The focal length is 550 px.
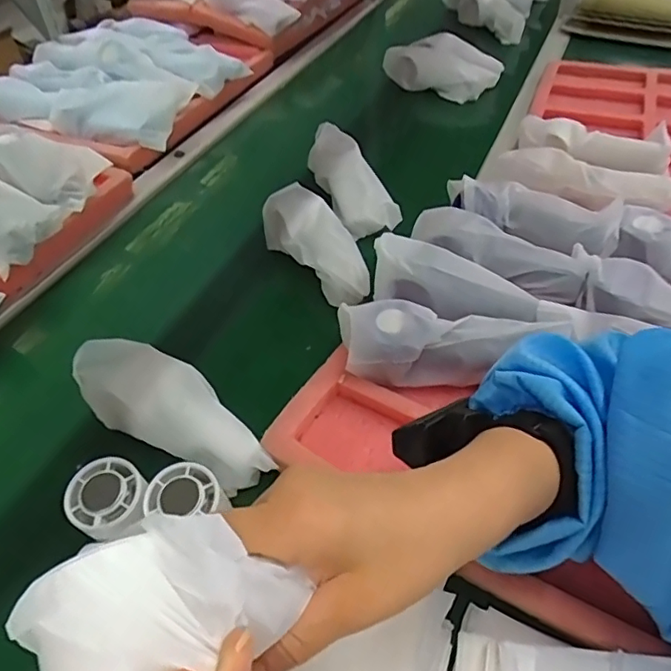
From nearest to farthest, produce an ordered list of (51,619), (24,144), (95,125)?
1. (51,619)
2. (24,144)
3. (95,125)

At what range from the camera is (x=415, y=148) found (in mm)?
1061

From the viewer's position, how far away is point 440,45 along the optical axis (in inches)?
36.48

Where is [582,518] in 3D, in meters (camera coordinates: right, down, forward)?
(0.137, 0.102, 0.307)

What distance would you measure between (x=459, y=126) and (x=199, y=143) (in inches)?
17.40

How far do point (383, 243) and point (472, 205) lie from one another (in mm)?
129

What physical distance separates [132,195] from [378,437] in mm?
508

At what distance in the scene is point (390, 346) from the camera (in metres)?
0.46

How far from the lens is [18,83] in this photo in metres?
0.84

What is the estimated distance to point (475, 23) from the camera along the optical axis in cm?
110.7

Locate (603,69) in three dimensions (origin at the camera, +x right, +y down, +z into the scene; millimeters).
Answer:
(448, -445, 928)

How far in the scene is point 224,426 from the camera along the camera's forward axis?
0.45m

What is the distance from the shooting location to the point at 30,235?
59.8cm

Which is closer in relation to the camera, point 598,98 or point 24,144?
point 24,144

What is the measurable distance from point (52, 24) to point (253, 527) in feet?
8.50

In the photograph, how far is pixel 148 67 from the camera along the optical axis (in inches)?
32.50

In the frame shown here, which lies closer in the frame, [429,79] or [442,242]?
[442,242]

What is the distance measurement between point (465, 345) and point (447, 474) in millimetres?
191

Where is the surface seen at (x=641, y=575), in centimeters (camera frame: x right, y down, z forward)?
(16.7, 13.1, 30.2)

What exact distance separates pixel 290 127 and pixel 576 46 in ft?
1.82

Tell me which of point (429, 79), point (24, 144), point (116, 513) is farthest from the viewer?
point (429, 79)

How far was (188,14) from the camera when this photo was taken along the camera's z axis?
1.02m

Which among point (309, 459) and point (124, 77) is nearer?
point (309, 459)
